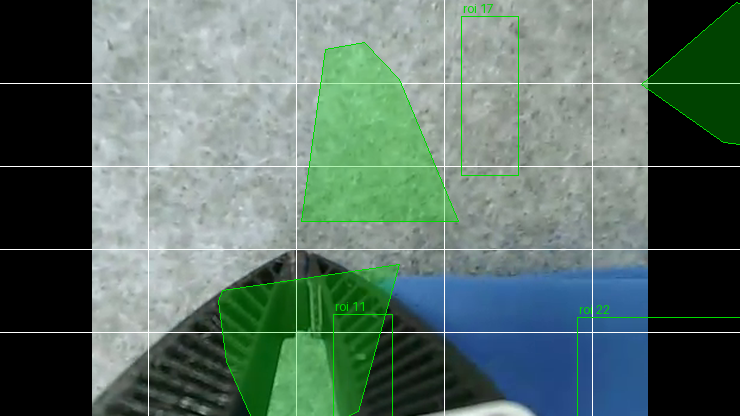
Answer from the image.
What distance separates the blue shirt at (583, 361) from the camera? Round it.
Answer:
13 cm
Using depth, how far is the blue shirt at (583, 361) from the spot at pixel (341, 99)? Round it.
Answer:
8 cm
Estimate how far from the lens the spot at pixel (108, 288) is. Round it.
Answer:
12 cm
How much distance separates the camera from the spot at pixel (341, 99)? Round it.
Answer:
12 cm
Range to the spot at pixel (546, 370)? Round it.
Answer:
13 cm
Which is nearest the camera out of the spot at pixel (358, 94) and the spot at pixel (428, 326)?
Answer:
the spot at pixel (428, 326)
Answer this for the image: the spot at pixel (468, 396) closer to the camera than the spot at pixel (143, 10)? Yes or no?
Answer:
yes
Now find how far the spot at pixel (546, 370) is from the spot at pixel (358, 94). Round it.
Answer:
8 cm
